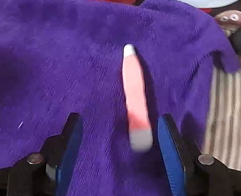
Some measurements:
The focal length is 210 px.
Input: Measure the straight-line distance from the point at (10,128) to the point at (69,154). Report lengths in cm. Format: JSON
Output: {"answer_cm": 10}
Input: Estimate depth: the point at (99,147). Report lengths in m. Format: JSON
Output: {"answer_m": 0.16}
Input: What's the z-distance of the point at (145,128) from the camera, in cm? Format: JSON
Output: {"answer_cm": 15}
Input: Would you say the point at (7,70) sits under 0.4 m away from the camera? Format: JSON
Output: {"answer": true}
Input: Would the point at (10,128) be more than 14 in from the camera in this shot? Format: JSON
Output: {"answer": false}
